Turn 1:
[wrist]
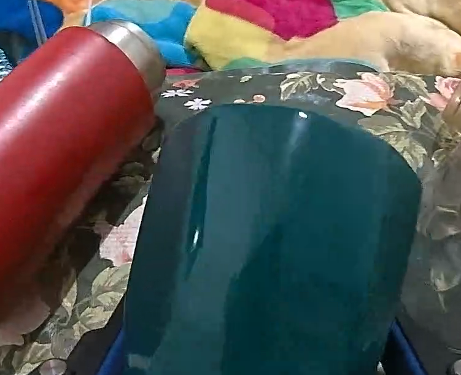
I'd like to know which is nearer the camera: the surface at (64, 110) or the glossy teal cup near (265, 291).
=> Looks like the glossy teal cup near (265, 291).
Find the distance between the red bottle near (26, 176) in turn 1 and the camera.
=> The depth is 106 millimetres.
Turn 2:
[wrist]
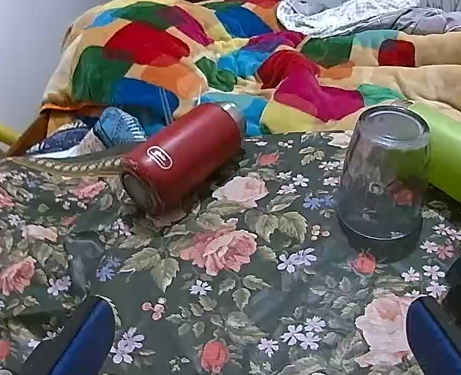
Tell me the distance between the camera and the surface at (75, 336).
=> Its depth is about 89 millimetres.
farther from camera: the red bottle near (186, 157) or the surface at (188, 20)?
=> The surface at (188, 20) lies farther out.
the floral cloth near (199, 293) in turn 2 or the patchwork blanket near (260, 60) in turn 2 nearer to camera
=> The floral cloth is closer.
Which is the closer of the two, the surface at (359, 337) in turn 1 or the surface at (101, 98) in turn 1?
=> Going with the surface at (359, 337) in turn 1.
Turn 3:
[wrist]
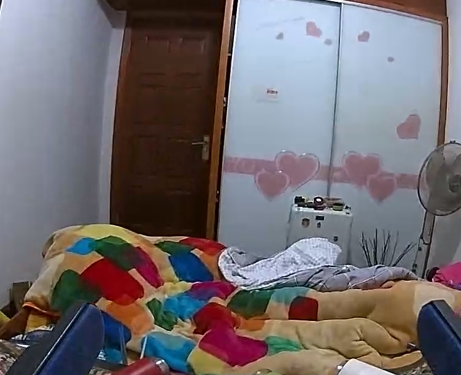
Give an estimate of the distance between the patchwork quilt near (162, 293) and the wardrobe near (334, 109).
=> Looks like 1742 millimetres.
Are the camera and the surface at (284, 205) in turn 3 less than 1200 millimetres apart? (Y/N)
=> N
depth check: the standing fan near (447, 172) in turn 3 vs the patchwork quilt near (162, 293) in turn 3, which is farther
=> The standing fan is farther.
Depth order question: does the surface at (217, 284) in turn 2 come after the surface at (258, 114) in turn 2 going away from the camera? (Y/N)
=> N
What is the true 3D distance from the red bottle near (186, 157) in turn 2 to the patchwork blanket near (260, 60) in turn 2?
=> The distance is about 551 millimetres.
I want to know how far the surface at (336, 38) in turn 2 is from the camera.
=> 802 millimetres or so.
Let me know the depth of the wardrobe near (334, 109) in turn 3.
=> Close to 2349 millimetres.
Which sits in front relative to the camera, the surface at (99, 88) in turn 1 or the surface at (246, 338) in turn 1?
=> I'd say the surface at (246, 338) in turn 1.
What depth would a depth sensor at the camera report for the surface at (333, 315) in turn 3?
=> Somewhere near 953 millimetres.
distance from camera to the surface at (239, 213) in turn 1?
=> The depth is 67 millimetres.
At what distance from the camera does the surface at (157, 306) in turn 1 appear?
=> Estimated at 70 millimetres.
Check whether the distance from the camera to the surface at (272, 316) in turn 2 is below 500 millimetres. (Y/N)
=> Y
